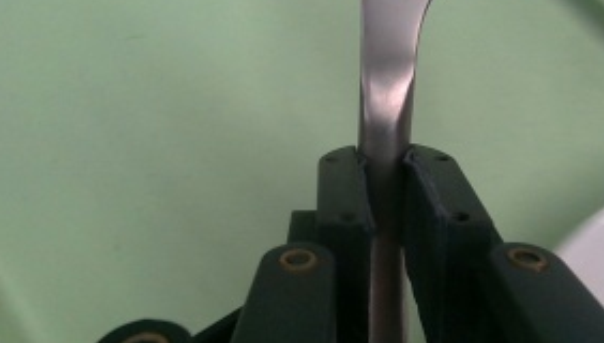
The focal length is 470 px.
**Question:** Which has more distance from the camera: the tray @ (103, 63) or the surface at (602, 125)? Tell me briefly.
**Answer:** The tray @ (103, 63) lies farther out.

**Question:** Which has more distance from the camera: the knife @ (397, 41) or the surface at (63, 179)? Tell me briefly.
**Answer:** The surface at (63, 179) lies farther out.

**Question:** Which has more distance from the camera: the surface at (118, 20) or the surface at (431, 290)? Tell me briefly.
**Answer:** The surface at (118, 20) lies farther out.

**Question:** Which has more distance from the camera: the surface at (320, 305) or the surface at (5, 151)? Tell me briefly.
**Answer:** The surface at (5, 151) lies farther out.

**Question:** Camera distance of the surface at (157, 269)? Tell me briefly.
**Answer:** Maybe 201 millimeters.

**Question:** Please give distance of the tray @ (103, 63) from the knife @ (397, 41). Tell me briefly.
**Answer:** 167 millimeters

